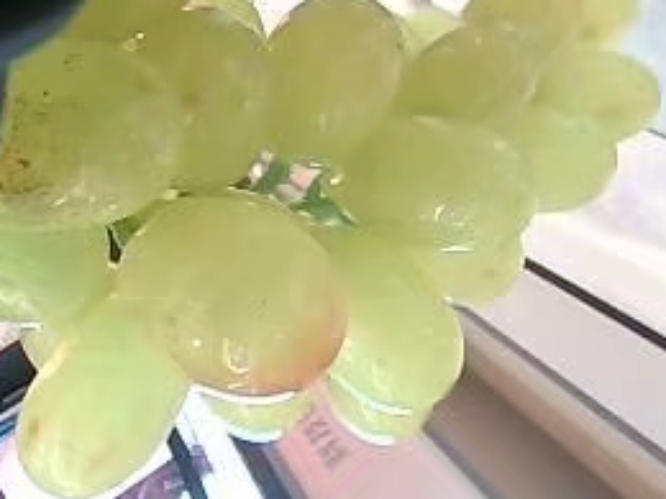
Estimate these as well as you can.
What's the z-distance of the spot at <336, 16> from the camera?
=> 11.9cm.
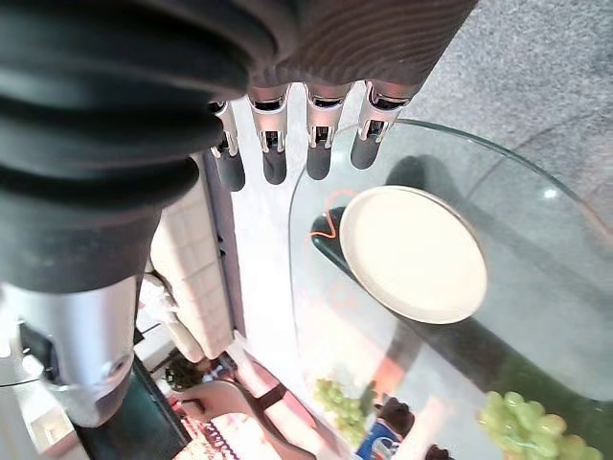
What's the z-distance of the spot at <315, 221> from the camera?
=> 54.6cm.
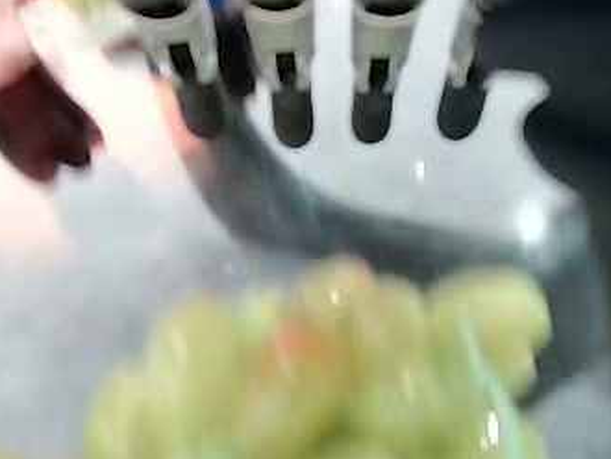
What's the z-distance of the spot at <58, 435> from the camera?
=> 22.9cm.
